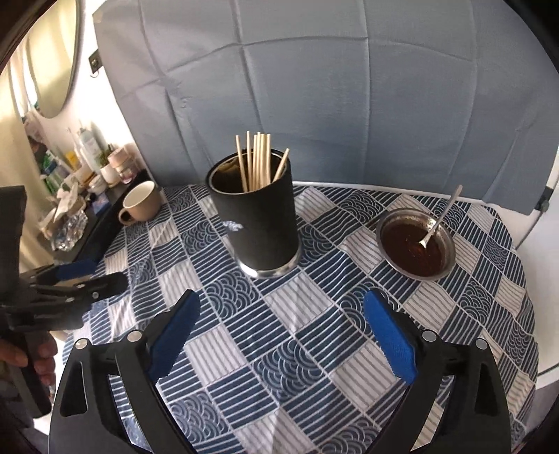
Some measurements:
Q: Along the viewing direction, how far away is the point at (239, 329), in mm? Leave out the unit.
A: 287
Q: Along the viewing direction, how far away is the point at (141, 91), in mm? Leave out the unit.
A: 343
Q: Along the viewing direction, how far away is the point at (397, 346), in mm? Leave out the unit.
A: 73
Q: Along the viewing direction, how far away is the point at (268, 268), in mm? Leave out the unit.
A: 332
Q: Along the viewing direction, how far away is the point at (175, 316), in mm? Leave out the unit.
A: 87
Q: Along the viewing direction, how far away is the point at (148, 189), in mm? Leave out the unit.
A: 476
